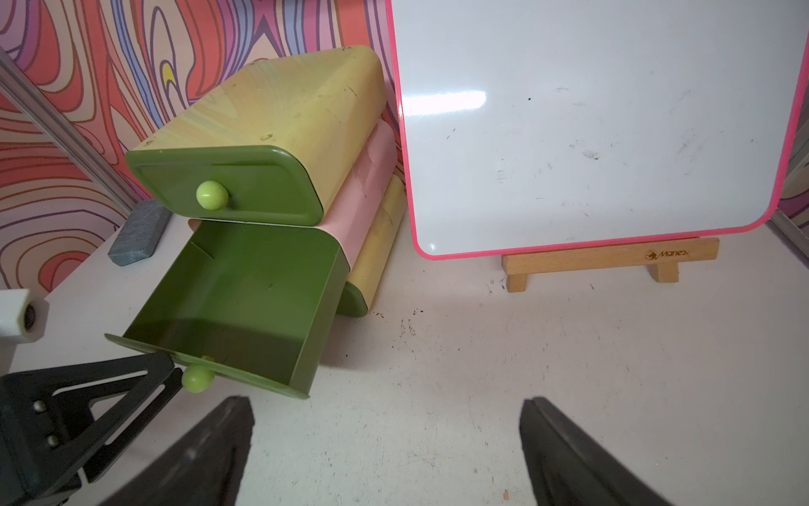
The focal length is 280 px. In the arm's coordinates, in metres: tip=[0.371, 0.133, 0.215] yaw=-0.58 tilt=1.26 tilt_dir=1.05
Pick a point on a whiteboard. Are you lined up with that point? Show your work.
Whiteboard: pixel (594, 122)
Spot straight below the gripper: (433, 502)
Gap right in the picture ~ 0.192 m
Gap up in the picture ~ 0.250 m
Picture right, in the arm's axes = (cos(yaw), sin(yaw)) = (cos(-0.58), sin(-0.58)) = (0.836, -0.548)
Picture up, in the arm's axes = (-sin(yaw), cos(yaw)) = (0.548, 0.836)
Move = gap right * picture right + gap up * picture up = 0.192 * (0.836, -0.548) + 0.250 * (0.548, 0.836) = (0.298, 0.104) m
Target = tip + move = (0.371, 0.133) + (0.298, 0.104) = (0.669, 0.237) m
Length of the move = sqrt(0.298**2 + 0.104**2) = 0.316 m
Lined up (within 0.02 m)? 0.316 >= 0.02, so no
